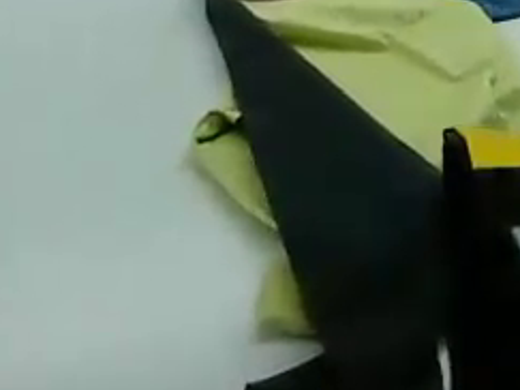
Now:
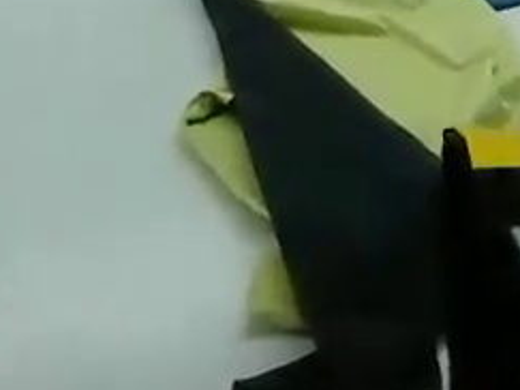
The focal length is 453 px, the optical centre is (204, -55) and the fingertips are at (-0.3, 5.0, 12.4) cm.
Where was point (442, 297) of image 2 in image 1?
[443, 301]
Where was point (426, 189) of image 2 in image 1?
[426, 202]
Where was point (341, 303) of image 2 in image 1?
[347, 308]
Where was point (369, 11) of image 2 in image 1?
[369, 27]
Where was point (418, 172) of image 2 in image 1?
[418, 186]
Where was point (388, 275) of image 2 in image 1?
[389, 280]
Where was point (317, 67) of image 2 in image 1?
[320, 83]
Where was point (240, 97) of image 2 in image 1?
[247, 115]
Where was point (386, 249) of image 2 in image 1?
[386, 256]
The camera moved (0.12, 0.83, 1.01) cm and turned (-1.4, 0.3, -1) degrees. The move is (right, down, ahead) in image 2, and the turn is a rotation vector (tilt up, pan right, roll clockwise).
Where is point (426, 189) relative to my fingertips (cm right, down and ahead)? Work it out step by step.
Match in image 1: (426, 202)
Lens distortion: too large to triangulate
Estimated depth ~ 17.2 cm
Right of the camera ~ 10.5 cm
Down from the camera ~ 11.5 cm
From the fingertips = (right, down, depth) - fingertips = (10.5, 11.5, 17.2) - (-0.3, 5.0, 12.4) = (10.8, 6.5, 4.8) cm
Would the fingertips close on that exact spot? no
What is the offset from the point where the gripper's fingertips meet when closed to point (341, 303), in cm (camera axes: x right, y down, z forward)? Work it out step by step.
Match in image 1: (347, 308)
Lens distortion: too large to triangulate
Estimated depth ~ 13.1 cm
Right of the camera ~ 5.4 cm
Down from the camera ~ 14.2 cm
From the fingertips = (right, down, depth) - fingertips = (5.4, 14.2, 13.1) - (-0.3, 5.0, 12.4) = (5.7, 9.2, 0.7) cm
Would the fingertips close on that exact spot? no
